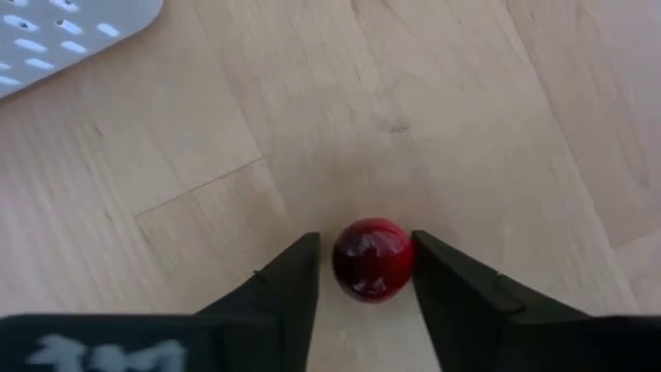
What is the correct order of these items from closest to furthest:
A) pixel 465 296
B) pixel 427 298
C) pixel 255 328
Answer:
pixel 255 328, pixel 465 296, pixel 427 298

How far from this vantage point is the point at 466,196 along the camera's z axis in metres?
0.107

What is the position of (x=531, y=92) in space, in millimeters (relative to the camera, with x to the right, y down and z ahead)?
(64, -31, 107)

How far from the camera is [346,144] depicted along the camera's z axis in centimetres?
10.5

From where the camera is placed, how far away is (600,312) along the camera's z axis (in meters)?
0.109

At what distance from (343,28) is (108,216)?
0.307ft

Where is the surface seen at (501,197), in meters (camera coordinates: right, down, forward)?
(0.055, 0.003, 0.108)

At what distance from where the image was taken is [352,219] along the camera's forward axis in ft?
0.347

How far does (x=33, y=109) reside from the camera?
3.99 inches

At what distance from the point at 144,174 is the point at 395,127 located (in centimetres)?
8.0

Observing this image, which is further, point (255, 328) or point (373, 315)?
point (373, 315)

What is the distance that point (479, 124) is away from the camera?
0.107 metres

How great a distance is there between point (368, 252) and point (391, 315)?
0.102ft

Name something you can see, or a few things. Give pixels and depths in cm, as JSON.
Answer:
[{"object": "small dark red ball", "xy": [371, 258], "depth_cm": 8.9}]

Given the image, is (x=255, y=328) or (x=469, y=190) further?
(x=469, y=190)

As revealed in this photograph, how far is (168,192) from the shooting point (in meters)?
0.103

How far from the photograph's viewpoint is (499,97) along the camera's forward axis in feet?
0.350
